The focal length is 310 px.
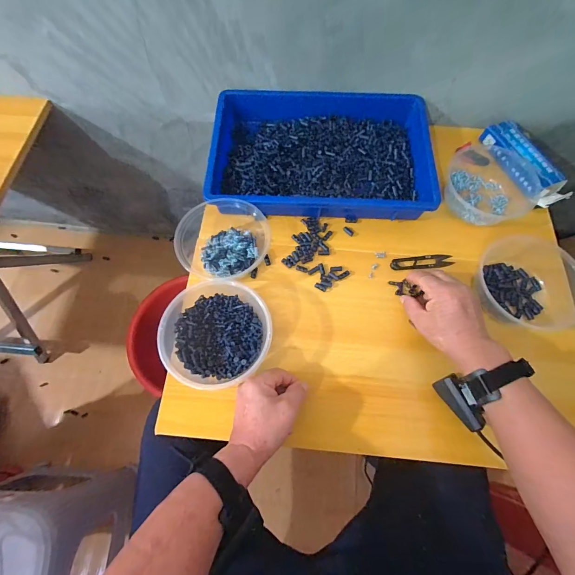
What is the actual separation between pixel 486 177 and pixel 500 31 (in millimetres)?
210

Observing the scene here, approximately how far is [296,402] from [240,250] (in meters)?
0.247

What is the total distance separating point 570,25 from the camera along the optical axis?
1.493ft

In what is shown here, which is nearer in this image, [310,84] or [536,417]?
[536,417]

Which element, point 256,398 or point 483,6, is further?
point 483,6

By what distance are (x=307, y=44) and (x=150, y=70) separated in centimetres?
29.5

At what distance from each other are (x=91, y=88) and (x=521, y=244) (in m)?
0.843

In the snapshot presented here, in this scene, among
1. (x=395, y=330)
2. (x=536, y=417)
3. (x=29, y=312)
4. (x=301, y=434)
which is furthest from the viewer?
(x=29, y=312)

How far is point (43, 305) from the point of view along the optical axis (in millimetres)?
1034

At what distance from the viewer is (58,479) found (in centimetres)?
85.1

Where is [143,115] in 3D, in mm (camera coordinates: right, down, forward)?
(-312, -372, 679)

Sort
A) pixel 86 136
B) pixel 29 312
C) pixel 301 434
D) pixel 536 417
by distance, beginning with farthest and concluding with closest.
pixel 29 312 → pixel 86 136 → pixel 301 434 → pixel 536 417

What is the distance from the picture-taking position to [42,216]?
112.8 cm

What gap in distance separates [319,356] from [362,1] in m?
0.509

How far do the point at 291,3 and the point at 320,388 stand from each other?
1.869 ft

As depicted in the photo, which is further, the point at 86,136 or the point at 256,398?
the point at 86,136

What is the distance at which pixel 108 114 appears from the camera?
686 millimetres

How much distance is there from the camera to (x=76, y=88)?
0.636 m

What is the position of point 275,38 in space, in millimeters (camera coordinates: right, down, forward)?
(-19, -409, 516)

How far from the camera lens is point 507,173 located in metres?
0.561

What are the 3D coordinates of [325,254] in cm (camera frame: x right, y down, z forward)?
(6.2, -5.3, 51.0)

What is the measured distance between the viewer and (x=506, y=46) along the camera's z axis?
48.3cm

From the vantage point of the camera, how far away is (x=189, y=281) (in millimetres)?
495
